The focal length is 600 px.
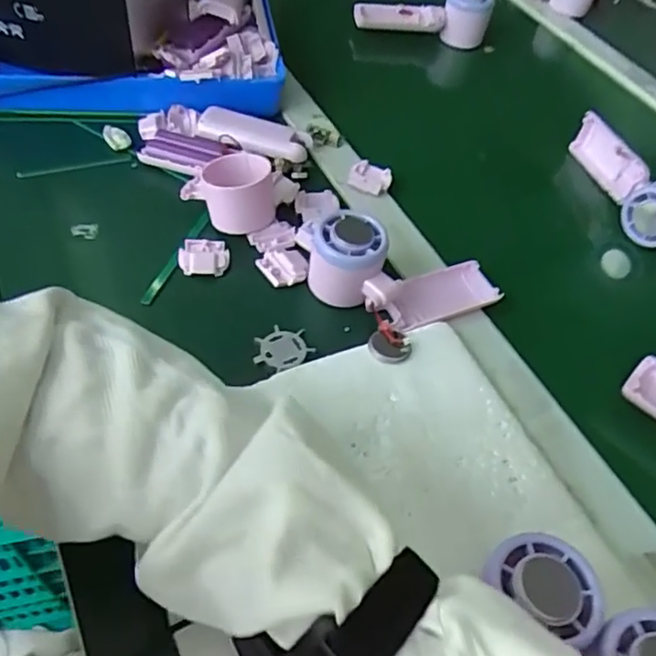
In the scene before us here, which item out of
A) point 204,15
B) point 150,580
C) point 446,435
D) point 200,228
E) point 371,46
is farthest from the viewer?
point 371,46

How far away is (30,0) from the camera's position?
0.521 metres

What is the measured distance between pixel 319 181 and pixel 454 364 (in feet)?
0.733

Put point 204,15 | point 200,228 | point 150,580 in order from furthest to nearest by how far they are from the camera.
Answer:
1. point 204,15
2. point 200,228
3. point 150,580

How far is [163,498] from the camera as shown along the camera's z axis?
0.236 meters

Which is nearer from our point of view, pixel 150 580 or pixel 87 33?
pixel 150 580

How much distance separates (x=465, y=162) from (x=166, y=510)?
3.092 feet

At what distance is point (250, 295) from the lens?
46.4 cm

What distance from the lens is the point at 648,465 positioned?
470 millimetres

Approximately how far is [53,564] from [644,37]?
1091mm

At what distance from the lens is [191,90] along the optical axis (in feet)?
1.808

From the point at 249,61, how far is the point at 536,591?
50.6 centimetres

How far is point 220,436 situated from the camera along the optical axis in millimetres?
241

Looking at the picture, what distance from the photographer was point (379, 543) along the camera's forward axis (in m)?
0.238

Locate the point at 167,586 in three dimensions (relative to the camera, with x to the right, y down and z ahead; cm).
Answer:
(-6.6, 10.6, 24.3)

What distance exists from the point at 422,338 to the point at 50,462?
0.274 m

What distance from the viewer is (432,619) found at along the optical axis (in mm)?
222

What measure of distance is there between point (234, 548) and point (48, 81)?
0.475 meters

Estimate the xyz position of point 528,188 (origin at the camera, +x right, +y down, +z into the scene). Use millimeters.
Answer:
(353, -247, 1074)

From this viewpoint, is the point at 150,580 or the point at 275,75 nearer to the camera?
the point at 150,580

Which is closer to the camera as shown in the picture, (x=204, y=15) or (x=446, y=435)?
(x=446, y=435)

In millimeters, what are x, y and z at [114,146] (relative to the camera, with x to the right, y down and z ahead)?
(-194, -165, 544)

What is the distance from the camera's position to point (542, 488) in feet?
1.275
